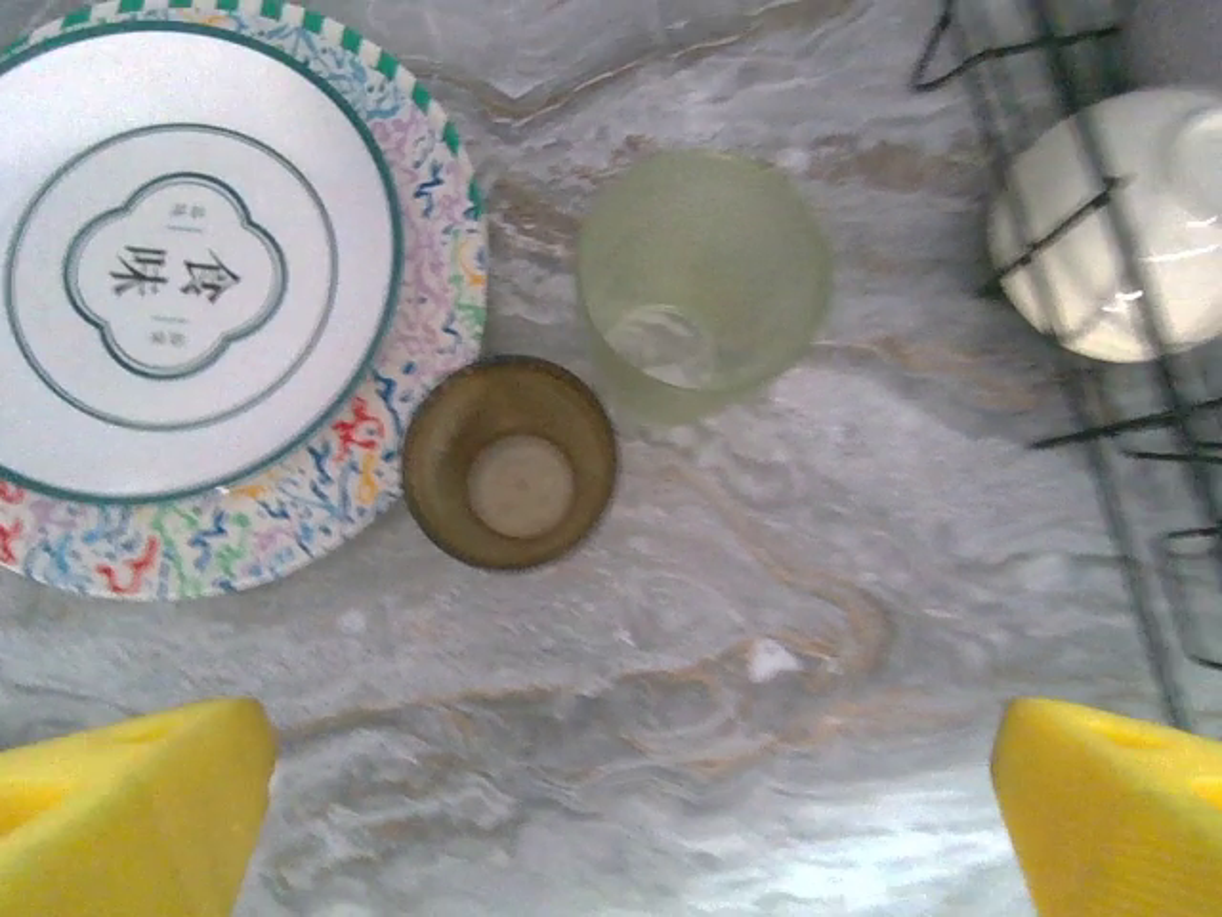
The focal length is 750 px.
In the image, which direction should the pale green cup at column 703, row 283 be nudged to increase its distance from the brown cup at column 510, row 465, right or left? Format: JSON
=> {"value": "right"}
If someone pokes the left side of the brown cup at column 510, row 465 from the camera's perspective, does it slide farther or closer with respect to the pale green cup at column 703, row 283? Format: JSON
=> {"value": "closer"}
